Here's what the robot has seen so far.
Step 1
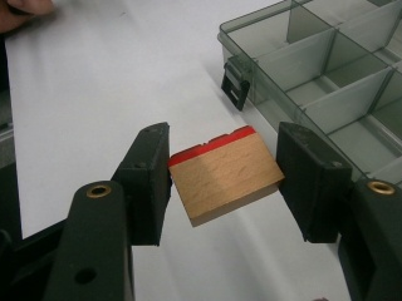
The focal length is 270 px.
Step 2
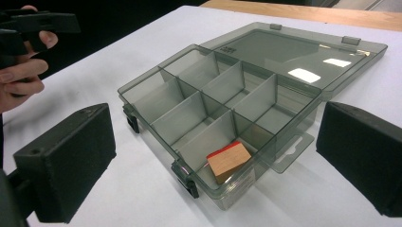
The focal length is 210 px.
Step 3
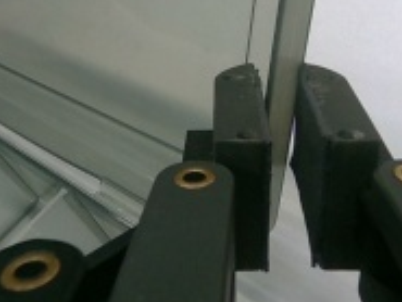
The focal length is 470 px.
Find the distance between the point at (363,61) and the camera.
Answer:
Close to 18.6 centimeters.
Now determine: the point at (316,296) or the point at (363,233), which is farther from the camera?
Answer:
The point at (316,296) sits farther back.
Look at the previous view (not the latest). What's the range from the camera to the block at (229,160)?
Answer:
17.9 centimeters, roughly.
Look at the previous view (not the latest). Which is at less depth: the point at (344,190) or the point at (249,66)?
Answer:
The nearer one is the point at (344,190).
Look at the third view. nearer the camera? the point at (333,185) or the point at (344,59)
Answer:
That would be the point at (333,185).
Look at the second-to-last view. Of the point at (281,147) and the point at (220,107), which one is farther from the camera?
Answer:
The farther one is the point at (220,107).
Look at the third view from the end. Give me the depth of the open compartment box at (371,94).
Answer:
16.6 centimeters.
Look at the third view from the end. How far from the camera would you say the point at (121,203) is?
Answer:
Roughly 6.6 centimeters from the viewpoint.
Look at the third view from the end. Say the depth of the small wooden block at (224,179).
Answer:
It's roughly 8.7 centimeters from the lens.
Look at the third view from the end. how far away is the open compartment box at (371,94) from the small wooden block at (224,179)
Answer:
The distance is about 13.3 centimeters.
